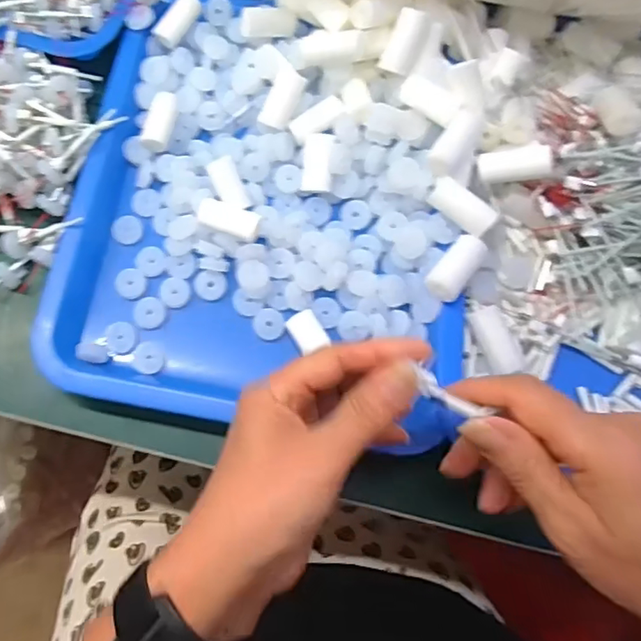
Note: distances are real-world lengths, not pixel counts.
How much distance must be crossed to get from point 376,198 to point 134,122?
19.1 centimetres

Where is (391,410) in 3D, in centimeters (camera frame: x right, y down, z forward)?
(2.6, 3.7, 25.8)

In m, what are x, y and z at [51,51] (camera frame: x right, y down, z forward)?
(-0.205, -0.207, 0.370)

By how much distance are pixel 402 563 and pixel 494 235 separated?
297mm

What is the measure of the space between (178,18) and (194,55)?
0.030m

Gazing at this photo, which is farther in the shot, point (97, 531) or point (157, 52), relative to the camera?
point (97, 531)

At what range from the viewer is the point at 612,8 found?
16.62 inches

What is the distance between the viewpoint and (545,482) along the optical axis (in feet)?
0.888

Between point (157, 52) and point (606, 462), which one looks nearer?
point (606, 462)

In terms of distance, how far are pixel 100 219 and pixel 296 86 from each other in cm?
16.9

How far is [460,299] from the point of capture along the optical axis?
368mm

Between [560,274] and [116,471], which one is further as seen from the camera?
[116,471]

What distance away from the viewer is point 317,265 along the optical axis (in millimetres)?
379

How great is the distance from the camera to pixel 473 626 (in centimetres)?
51.2

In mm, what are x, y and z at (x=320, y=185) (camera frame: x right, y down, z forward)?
(-4, -98, 393)

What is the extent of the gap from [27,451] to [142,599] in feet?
1.723

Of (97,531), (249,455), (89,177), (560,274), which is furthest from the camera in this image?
(97,531)

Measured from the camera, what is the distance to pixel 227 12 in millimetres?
413

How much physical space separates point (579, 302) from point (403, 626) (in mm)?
282

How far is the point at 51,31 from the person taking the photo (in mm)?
382

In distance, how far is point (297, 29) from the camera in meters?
0.416

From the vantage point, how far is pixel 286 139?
400 millimetres

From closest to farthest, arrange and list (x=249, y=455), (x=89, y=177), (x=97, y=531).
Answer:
(x=249, y=455) < (x=89, y=177) < (x=97, y=531)
